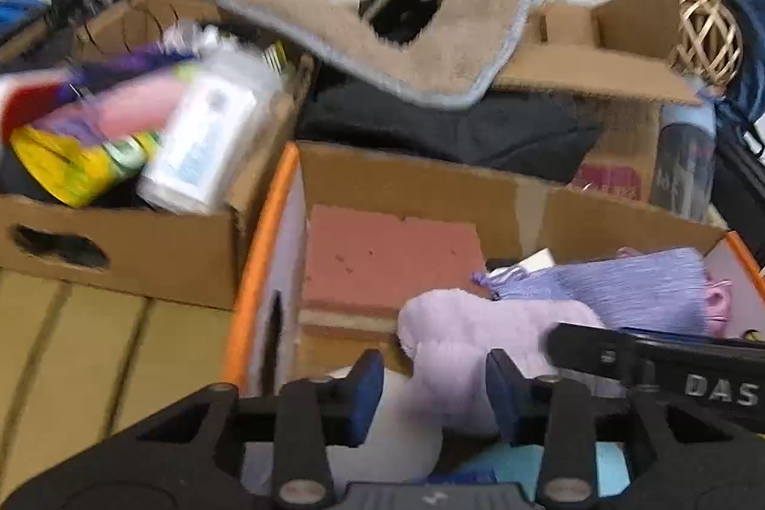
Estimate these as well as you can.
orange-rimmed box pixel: column 263, row 229
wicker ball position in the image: column 707, row 40
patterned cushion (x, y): No patterned cushion in view.
